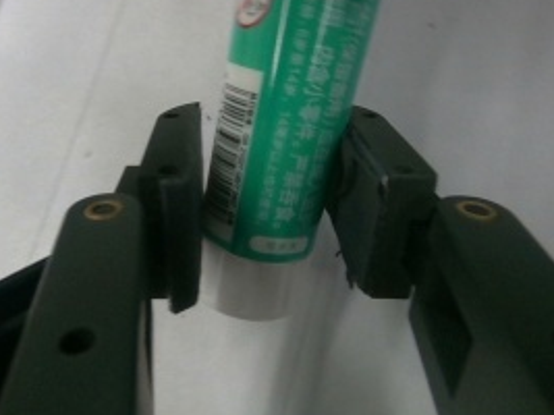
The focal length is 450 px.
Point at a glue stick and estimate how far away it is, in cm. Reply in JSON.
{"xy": [283, 100], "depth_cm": 7.6}
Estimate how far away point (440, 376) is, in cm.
6.8
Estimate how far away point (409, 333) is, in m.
0.104
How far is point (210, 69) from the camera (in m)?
0.141
